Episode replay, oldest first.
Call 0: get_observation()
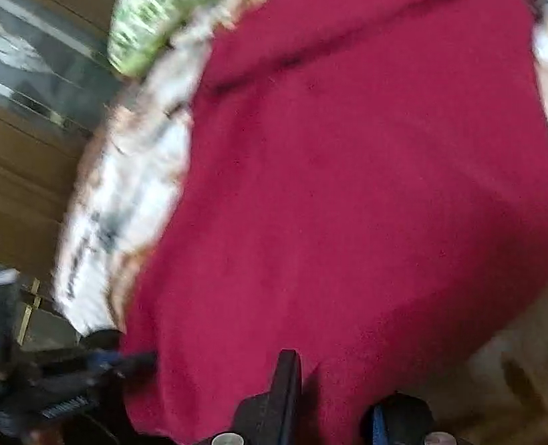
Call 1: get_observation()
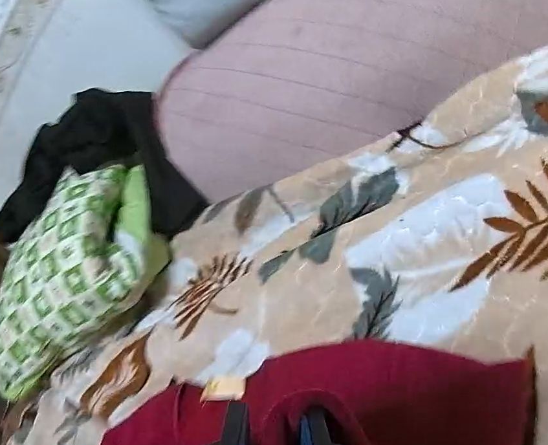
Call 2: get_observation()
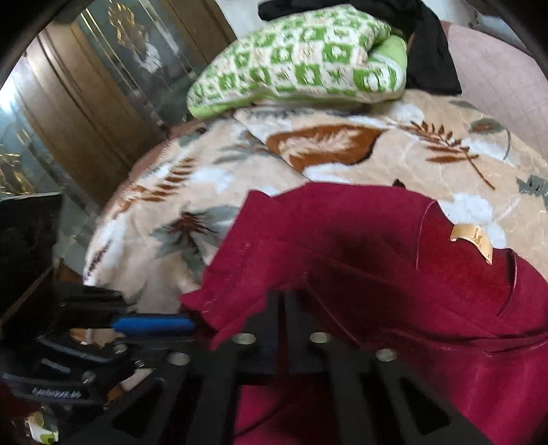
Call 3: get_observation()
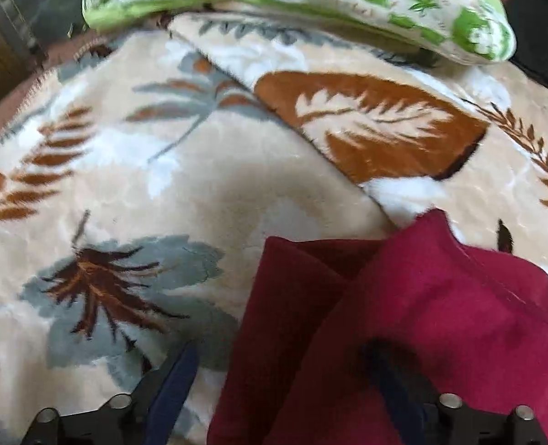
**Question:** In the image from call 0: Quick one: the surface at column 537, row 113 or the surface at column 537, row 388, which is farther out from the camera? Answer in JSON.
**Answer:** {"estimate": "surface at column 537, row 113"}

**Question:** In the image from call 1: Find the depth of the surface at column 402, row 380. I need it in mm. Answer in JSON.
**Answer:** {"estimate_mm": 202}

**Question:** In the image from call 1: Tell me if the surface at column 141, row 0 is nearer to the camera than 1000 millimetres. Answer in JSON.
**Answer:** {"estimate": true}

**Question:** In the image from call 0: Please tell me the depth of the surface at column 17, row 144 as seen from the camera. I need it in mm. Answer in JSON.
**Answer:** {"estimate_mm": 1066}

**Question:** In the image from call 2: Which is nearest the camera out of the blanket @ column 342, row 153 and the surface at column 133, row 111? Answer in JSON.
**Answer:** {"estimate": "blanket @ column 342, row 153"}

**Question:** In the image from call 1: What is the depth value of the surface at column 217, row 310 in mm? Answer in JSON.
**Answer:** {"estimate_mm": 368}

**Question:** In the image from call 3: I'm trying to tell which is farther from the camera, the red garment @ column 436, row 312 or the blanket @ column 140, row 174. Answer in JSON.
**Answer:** {"estimate": "blanket"}

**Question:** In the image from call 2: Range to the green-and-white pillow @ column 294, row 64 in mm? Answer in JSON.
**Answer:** {"estimate_mm": 236}

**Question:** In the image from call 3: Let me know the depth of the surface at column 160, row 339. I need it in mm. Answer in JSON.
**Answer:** {"estimate_mm": 115}

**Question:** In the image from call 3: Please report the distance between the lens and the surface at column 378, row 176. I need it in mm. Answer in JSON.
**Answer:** {"estimate_mm": 144}

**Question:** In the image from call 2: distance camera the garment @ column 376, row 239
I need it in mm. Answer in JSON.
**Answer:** {"estimate_mm": 141}

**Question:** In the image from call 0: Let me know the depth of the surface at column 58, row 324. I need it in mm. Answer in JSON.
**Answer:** {"estimate_mm": 1154}

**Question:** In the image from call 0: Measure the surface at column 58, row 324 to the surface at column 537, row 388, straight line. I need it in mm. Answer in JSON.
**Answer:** {"estimate_mm": 1320}

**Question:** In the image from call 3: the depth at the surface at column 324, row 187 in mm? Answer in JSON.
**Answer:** {"estimate_mm": 154}

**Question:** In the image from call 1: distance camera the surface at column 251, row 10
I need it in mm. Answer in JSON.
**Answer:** {"estimate_mm": 471}

